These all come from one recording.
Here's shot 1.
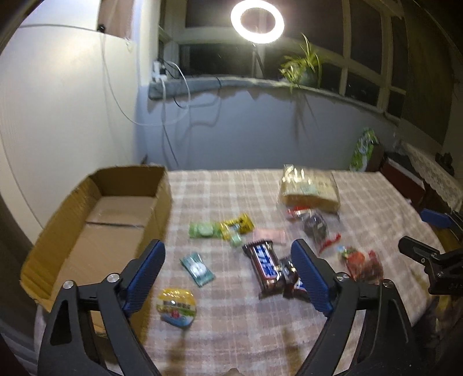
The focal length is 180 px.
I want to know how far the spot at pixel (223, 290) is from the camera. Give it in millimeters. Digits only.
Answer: 180
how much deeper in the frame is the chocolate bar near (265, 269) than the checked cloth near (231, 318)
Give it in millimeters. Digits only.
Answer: 31
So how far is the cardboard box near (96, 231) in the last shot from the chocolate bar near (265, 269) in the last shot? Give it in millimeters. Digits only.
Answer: 262
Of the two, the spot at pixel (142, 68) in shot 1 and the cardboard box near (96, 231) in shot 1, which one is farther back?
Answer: spot at pixel (142, 68) in shot 1
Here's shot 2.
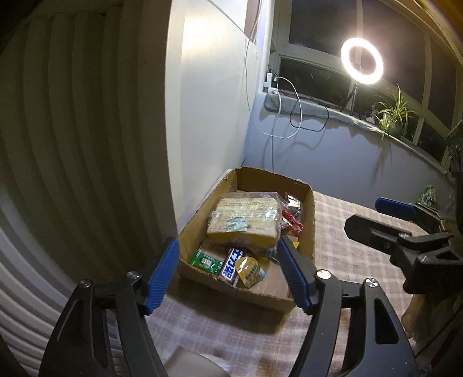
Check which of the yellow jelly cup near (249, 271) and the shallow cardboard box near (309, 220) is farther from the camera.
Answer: shallow cardboard box
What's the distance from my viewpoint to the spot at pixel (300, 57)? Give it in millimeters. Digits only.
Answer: 1046
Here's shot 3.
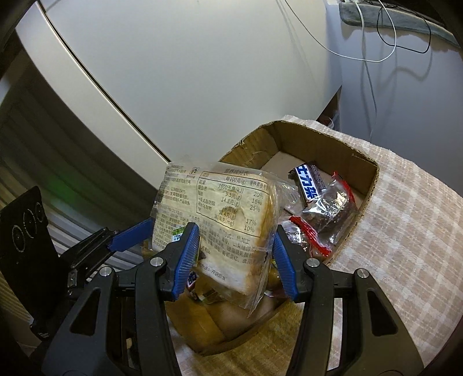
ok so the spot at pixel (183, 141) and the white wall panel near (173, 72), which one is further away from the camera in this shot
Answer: spot at pixel (183, 141)
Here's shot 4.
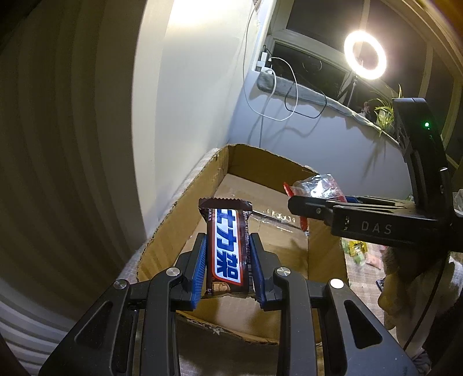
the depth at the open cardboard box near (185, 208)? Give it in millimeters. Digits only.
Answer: 175
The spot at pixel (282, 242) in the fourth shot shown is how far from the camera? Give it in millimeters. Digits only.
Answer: 224
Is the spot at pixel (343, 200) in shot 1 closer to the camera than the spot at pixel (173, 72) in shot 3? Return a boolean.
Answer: False
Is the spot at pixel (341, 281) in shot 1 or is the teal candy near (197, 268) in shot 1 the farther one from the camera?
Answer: teal candy near (197, 268) in shot 1
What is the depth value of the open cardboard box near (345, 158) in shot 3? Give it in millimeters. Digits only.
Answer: 174
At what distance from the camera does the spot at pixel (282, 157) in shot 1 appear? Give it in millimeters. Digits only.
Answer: 849
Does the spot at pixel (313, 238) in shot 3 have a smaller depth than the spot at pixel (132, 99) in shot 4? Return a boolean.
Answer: False
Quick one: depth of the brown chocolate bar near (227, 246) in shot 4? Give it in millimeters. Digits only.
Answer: 107
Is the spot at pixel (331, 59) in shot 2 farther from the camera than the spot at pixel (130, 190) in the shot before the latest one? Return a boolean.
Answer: True
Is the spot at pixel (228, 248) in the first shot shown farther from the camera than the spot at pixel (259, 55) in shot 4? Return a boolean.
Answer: False
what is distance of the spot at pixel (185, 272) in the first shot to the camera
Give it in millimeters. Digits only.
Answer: 196
